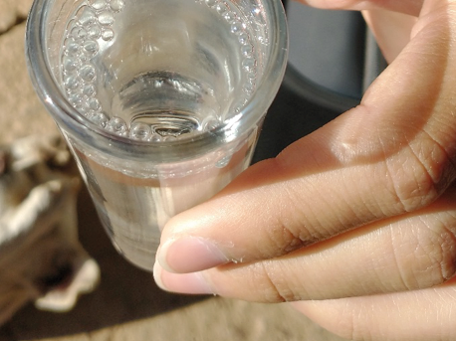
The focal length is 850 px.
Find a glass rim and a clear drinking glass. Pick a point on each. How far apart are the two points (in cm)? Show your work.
Glass rim: pixel (178, 143), depth: about 15.4 cm
Clear drinking glass: pixel (157, 70), depth: about 19.3 cm
Difference in the image plane: about 1.6 cm
Depth difference = 19.3 - 15.4 = 3.9 cm
Total distance = sqrt(difference in the image plane^2 + depth difference^2) = sqrt(1.6^2 + 3.9^2) = 4.2 cm
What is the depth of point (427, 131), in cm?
18.1
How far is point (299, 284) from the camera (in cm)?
20.5
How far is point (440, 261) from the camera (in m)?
0.193
